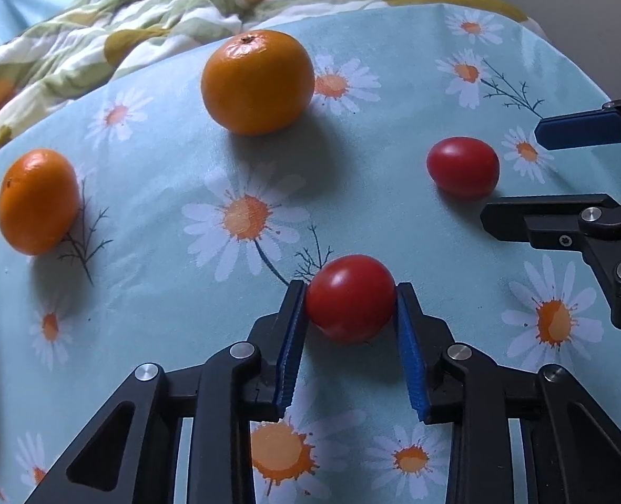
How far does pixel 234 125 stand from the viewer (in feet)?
0.47

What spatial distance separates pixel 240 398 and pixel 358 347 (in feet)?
0.21

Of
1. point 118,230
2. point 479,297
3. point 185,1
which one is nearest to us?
point 479,297

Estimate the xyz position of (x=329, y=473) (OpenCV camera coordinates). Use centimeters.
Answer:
(0.4, 8.9, 10.6)

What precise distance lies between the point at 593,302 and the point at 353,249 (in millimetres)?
131

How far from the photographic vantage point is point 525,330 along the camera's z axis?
11.9cm

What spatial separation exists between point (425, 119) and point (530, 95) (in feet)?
0.31

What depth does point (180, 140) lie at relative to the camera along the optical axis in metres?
0.17

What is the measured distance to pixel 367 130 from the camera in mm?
162

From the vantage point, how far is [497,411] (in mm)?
55

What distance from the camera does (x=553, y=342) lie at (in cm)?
11.5

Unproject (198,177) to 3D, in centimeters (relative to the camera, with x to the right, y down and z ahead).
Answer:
(-5.8, -3.6, 15.6)

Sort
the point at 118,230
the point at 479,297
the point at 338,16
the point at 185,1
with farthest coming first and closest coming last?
1. the point at 185,1
2. the point at 338,16
3. the point at 118,230
4. the point at 479,297

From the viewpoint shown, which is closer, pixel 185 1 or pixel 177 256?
pixel 177 256

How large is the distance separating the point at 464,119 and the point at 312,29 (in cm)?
13.4

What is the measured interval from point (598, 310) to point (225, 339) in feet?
0.59

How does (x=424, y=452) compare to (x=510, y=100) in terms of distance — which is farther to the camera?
(x=510, y=100)

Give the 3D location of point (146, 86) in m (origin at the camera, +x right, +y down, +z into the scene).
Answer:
(-0.122, -0.111, 0.189)

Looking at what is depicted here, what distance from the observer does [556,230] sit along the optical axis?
0.262 feet

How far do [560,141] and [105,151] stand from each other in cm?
27.0

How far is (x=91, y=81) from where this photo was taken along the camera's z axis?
459mm

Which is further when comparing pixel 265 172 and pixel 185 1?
pixel 185 1

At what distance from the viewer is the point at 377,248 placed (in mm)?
139
